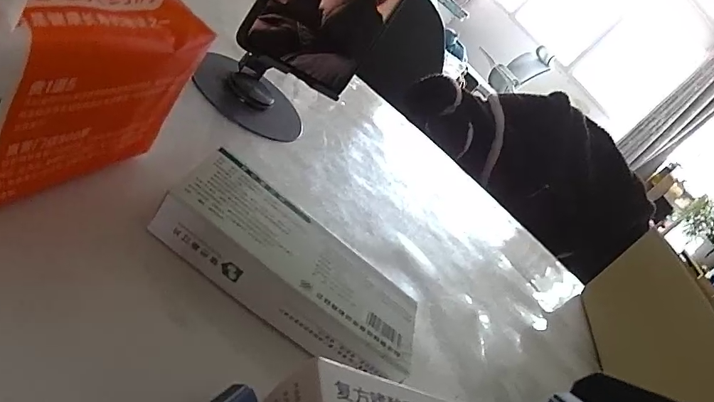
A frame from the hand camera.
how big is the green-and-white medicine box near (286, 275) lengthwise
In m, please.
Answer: 0.111 meters.
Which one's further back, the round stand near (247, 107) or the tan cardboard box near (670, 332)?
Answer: The tan cardboard box.
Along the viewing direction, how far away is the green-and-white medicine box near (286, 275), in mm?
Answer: 187 millimeters.
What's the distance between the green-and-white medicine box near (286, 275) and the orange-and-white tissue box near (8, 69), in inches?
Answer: 4.7 inches.
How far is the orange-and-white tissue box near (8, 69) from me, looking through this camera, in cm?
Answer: 9.1 centimeters.
